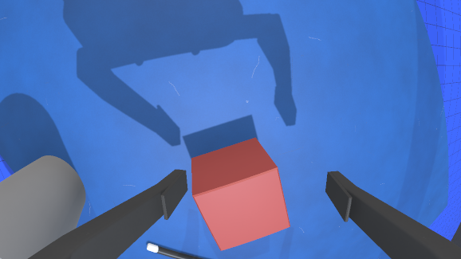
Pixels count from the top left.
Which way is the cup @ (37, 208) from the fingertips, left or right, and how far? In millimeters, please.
121 mm left

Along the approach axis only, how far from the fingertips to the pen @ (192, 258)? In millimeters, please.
44 mm

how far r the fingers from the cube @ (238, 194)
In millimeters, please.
12 mm

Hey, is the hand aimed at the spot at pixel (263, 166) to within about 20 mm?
yes

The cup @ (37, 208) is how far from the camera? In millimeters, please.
80 mm

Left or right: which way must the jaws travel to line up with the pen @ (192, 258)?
left

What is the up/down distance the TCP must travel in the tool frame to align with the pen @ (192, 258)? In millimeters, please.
101 mm down

